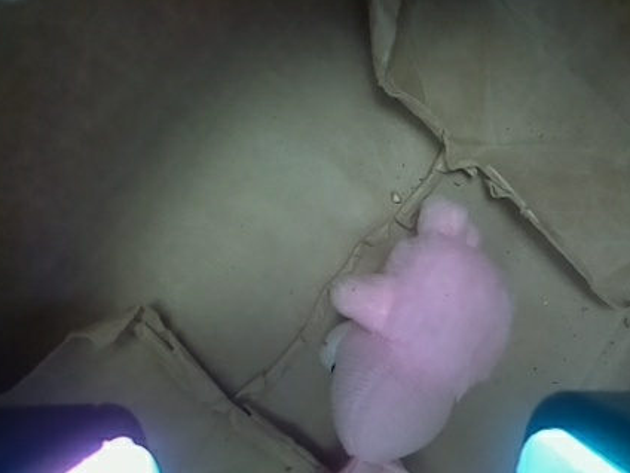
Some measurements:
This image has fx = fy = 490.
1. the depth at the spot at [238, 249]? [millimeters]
Somewhere near 150 mm.
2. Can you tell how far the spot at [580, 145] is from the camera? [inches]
It's roughly 6.6 in from the lens.
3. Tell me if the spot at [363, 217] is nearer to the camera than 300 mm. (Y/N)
Y
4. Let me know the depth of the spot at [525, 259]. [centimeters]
Somewhere near 16.6 cm.
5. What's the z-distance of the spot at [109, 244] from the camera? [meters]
Estimated at 0.141 m.
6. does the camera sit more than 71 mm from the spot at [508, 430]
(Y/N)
Y
